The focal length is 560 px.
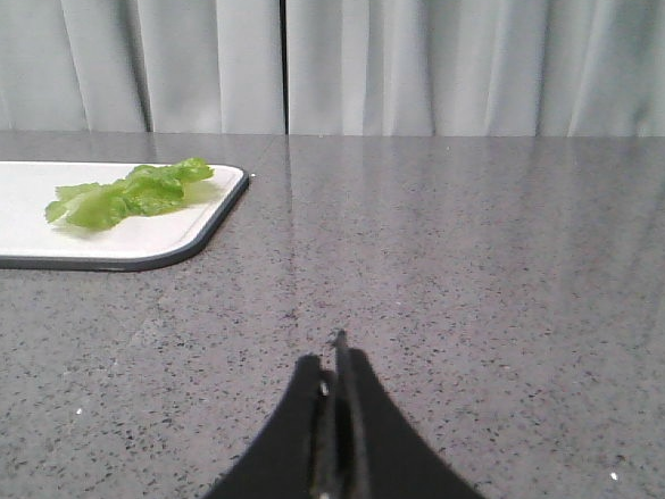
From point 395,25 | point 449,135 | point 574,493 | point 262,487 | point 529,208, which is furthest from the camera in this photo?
point 449,135

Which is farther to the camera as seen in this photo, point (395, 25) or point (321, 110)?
point (321, 110)

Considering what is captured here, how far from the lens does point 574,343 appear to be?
30.3 cm

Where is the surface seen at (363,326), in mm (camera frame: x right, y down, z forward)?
(17, 44, 318)

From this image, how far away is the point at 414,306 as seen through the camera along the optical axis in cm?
33.8

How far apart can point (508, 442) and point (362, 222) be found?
0.842ft

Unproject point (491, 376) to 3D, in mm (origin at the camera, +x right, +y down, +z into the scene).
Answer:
(78, 62, 277)

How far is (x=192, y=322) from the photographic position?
1.054 ft

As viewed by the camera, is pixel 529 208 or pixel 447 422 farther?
pixel 529 208

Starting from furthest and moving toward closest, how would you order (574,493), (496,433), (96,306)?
(96,306), (496,433), (574,493)

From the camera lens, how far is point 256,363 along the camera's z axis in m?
0.286

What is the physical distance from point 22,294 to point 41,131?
518 mm

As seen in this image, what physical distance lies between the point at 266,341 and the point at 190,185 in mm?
273

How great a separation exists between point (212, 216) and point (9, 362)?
20.3cm

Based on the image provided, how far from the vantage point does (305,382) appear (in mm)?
99

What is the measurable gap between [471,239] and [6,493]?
33.4cm

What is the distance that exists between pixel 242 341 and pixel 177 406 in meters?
0.056

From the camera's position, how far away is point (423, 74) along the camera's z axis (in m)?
0.715

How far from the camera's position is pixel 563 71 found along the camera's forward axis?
0.715 m

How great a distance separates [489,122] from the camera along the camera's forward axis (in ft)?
2.417

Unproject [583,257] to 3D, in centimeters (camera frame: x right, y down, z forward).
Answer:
(17.8, 0.6, 40.2)

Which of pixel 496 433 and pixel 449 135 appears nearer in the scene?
pixel 496 433

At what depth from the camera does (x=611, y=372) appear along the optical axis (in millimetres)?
281
